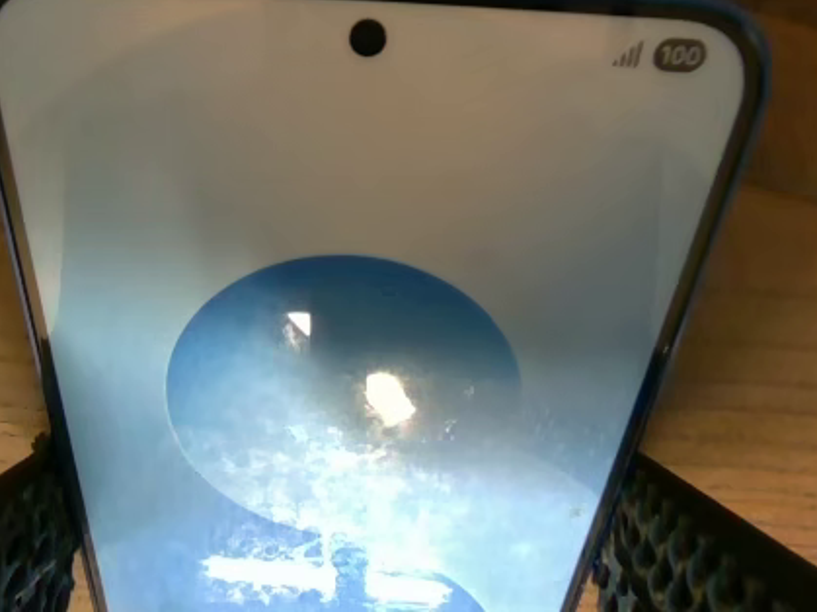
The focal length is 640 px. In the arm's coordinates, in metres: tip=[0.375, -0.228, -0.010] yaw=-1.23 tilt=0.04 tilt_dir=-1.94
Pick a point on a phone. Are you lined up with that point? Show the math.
Phone: pixel (353, 201)
Spot straight below the gripper: (333, 486)
Error right in the image ≈ 0.001 m
Error up in the image ≈ 0.048 m
Image right, in the arm's axes = (cos(yaw), sin(yaw)) = (cos(-1.23), sin(-1.23)) = (0.334, -0.942)
Image up, in the arm's axes = (-sin(yaw), cos(yaw)) = (0.942, 0.334)
Move = error right * image right + error up * image up = 0.001 * (0.334, -0.942) + 0.048 * (0.942, 0.334) = (0.046, 0.015) m
Target = tip + move = (0.375, -0.228) + (0.046, 0.015) = (0.421, -0.213) m
Distance to move = sqrt(0.046^2 + 0.015^2) = 0.048 m
Lined up (within 0.02 m)? 0.048 >= 0.02, so no
